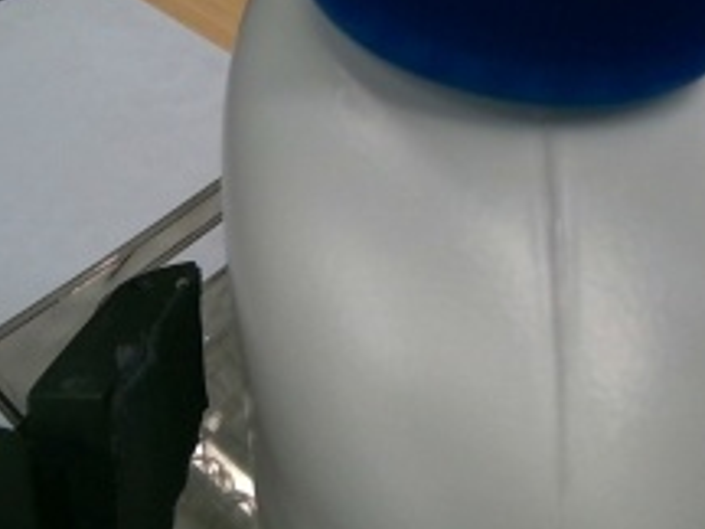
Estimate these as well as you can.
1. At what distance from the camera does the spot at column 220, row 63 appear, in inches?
Depth: 15.2in.
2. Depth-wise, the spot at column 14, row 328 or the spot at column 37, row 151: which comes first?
The spot at column 14, row 328 sits closer.
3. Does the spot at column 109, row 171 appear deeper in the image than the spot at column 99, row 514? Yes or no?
yes
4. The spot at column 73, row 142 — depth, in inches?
It's 13.6in away.
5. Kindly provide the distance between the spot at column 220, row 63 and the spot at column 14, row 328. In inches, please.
About 9.2in apart.
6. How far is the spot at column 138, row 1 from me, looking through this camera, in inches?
About 16.4in from the camera.
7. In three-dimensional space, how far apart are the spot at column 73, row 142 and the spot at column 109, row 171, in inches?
Close to 1.1in.
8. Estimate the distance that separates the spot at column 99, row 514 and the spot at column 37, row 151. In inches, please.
Around 12.1in.
